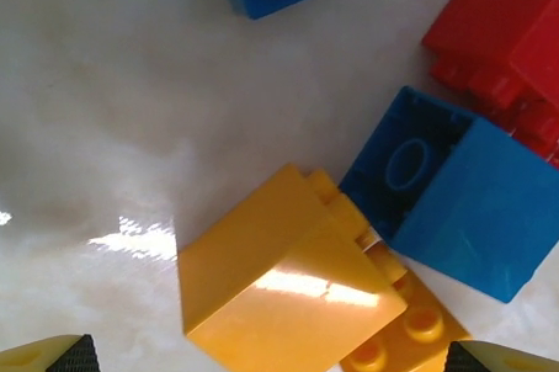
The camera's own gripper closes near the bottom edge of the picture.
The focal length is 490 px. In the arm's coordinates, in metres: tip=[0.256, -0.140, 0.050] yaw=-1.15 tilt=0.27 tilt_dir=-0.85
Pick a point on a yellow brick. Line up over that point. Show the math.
Yellow brick: pixel (288, 304)
Where the gripper would land: (259, 327)
Error right in the picture ≈ 0.006 m
Error up in the picture ≈ 0.005 m
Picture right, in the arm's axes = (cos(yaw), sin(yaw)) = (cos(-1.15), sin(-1.15)) = (0.408, -0.913)
Picture up, in the arm's axes = (-sin(yaw), cos(yaw)) = (0.913, 0.408)
Move = error right · picture right + error up · picture up = 0.006 · (0.408, -0.913) + 0.005 · (0.913, 0.408) = (0.007, -0.003) m
Target = tip + move = (0.256, -0.140) + (0.007, -0.003) = (0.263, -0.143) m
Distance to move = √(0.007² + (-0.003)²) = 0.008 m
Lined up to begin with (within 0.02 m)? 0.008 < 0.02, so yes
